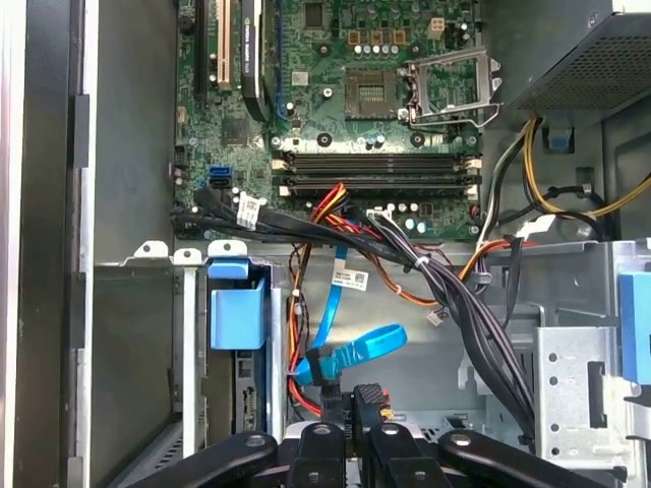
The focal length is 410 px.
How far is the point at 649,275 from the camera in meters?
0.164

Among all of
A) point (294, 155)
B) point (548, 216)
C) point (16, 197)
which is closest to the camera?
point (16, 197)

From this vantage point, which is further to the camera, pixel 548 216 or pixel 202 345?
pixel 548 216

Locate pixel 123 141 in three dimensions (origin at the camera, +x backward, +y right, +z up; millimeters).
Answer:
(-230, -115, 61)

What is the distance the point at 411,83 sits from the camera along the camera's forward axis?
1.055 ft

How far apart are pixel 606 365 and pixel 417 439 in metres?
0.113

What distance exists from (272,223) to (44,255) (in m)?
0.119

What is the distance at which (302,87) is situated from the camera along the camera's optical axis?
0.326 m

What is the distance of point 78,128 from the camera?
16.9 cm

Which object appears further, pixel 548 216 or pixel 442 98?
pixel 442 98

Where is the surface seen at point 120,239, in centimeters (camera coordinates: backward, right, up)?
(-21.9, -11.1, 0.5)

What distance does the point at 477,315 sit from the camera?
0.231m

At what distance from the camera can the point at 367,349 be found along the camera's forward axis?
21.4cm

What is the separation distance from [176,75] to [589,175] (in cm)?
35.0

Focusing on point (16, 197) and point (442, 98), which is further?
point (442, 98)

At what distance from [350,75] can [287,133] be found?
69 millimetres

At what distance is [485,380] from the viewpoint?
21.0 centimetres

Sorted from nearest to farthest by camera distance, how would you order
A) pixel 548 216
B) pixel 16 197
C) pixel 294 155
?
pixel 16 197 → pixel 548 216 → pixel 294 155

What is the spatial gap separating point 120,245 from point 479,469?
19.9 centimetres

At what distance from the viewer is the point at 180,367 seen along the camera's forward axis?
1.073 ft

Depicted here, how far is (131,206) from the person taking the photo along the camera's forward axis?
238 millimetres

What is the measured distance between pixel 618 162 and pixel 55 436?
1.336 ft

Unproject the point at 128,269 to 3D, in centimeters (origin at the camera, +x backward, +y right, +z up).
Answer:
(-24.9, -12.0, -1.3)
